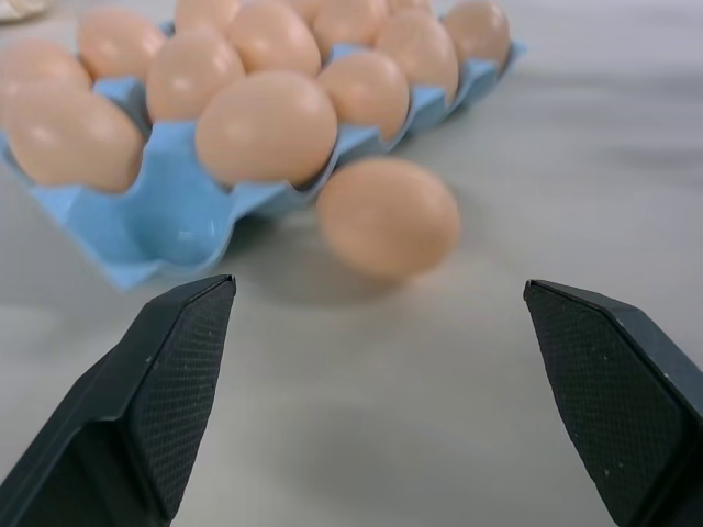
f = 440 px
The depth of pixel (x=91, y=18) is 18.2 cm.
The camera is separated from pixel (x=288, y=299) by 15.0 cm.
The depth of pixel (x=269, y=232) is 17.3 cm.
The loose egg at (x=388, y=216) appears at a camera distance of 13.9 cm.
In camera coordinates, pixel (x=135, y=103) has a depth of 17.4 cm.
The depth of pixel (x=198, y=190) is 15.4 cm.
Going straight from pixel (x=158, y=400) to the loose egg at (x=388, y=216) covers 9.3 cm.
